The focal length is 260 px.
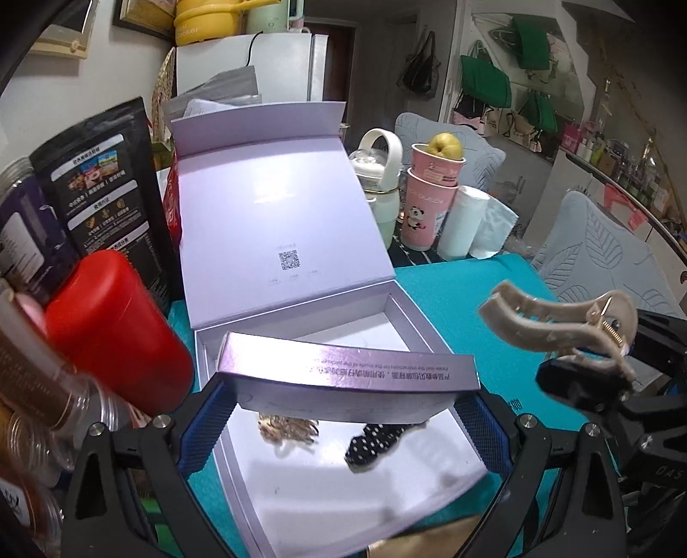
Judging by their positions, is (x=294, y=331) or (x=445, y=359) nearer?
(x=445, y=359)

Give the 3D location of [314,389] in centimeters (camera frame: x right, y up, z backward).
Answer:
(-0.8, -2.9, -7.3)

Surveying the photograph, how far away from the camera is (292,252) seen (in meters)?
0.266

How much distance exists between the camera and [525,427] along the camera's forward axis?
61 mm

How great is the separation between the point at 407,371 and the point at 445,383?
0.015m

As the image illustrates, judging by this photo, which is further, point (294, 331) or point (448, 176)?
point (448, 176)

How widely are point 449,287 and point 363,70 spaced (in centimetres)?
338.9

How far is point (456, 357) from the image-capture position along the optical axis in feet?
0.288

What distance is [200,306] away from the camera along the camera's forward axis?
22.6 cm

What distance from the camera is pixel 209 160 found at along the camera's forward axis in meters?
0.267

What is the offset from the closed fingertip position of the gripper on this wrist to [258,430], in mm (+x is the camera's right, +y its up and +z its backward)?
(-78, -96, -82)

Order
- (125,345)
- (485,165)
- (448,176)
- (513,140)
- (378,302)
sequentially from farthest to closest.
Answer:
(513,140)
(485,165)
(448,176)
(378,302)
(125,345)

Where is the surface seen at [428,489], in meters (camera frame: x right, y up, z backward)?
(0.079, -0.183, -0.181)

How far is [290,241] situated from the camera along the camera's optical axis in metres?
0.268

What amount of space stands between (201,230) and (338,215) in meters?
0.154

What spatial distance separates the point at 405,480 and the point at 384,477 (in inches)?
0.78

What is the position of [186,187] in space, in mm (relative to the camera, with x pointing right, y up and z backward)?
(-180, 119, -249)

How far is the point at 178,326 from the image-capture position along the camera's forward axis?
0.281 meters

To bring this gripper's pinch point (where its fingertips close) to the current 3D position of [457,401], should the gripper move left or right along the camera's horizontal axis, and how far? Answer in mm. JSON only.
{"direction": "right", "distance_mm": 46}

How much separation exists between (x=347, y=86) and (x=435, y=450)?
13.130ft

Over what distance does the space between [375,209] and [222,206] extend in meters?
0.196

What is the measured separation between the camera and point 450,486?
0.182m

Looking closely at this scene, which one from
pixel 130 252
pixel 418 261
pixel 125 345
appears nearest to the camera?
pixel 125 345

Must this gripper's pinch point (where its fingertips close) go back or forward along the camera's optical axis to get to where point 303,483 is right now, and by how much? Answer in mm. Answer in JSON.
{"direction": "forward", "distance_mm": 52}

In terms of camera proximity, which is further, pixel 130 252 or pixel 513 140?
pixel 513 140

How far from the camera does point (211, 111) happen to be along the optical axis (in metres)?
0.230

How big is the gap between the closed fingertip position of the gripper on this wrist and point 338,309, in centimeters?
15.8
